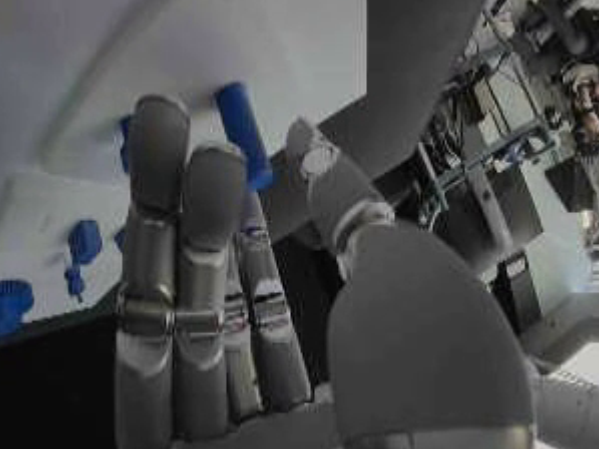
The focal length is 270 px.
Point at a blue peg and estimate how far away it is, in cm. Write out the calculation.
Location: (241, 131)
Edge pixels: (226, 84), (261, 189)
Apparent size = √((261 - 226)² + (189 - 84)²) = 111 px
Real size ≈ 4.7 cm
Depth = focal length · real size / apparent size = 270 · 4.7 / 111 = 11.4 cm
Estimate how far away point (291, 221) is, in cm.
54.0
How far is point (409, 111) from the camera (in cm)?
31.0
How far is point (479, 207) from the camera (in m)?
1.161
